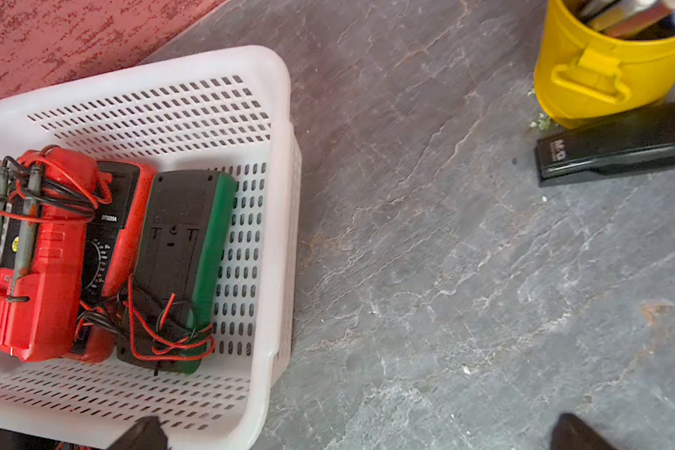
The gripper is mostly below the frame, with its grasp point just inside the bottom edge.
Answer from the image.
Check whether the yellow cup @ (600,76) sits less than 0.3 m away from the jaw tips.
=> yes
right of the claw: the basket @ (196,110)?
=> no
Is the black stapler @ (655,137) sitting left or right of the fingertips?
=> right
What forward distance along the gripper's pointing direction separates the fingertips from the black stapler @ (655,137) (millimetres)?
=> ~182 mm
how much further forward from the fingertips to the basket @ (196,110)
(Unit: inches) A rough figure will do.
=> ~11 in
